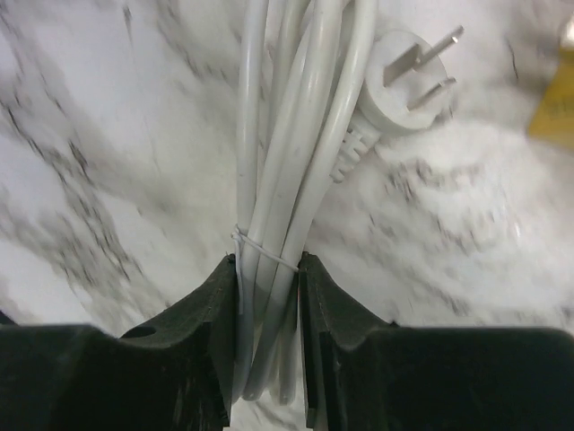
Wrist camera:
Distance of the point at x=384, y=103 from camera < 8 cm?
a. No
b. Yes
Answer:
a
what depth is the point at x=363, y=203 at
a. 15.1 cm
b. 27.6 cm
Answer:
a
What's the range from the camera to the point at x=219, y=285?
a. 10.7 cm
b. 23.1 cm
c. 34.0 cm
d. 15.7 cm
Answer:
a
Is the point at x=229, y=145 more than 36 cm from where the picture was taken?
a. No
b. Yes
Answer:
a
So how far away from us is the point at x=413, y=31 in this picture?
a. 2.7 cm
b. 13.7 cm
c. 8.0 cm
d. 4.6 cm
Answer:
b
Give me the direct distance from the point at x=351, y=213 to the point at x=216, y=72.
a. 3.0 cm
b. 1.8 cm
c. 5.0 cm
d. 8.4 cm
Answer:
d
